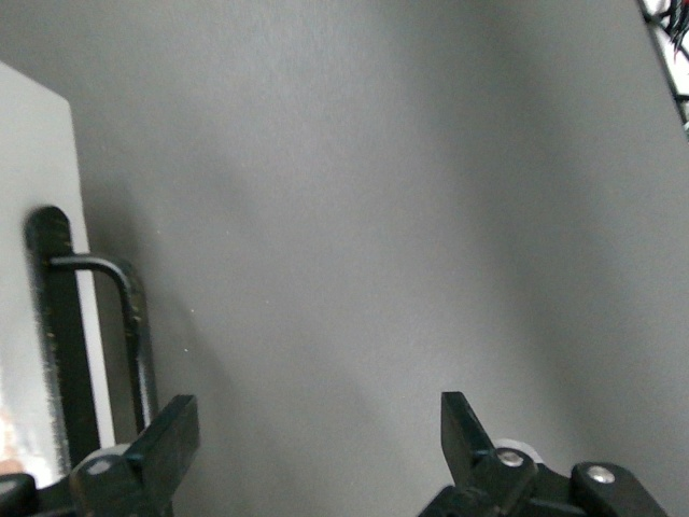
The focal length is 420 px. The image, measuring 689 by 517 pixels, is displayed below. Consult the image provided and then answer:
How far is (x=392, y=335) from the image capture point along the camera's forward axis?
1.147 ft

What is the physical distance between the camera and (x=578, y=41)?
339 millimetres

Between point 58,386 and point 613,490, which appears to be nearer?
point 613,490

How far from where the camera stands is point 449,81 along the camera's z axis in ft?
1.086

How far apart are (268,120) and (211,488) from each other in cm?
30.3

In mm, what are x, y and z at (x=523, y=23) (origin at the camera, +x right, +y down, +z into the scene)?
(141, -193, 332)

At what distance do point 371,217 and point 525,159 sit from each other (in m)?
0.138

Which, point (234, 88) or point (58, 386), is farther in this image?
point (234, 88)

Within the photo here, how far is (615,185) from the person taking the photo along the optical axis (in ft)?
1.173

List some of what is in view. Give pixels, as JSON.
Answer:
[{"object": "black bar handle", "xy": [128, 323]}]

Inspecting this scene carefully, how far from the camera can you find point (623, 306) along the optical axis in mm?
372

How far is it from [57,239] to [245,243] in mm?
149

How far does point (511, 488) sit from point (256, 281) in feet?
0.863

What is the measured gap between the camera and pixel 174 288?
0.324 m

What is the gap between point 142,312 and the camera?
219 millimetres

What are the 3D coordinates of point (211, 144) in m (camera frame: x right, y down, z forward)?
(-0.103, -0.090, 0.315)

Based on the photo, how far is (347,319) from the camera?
0.343 metres

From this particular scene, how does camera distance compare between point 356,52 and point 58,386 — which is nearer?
point 58,386
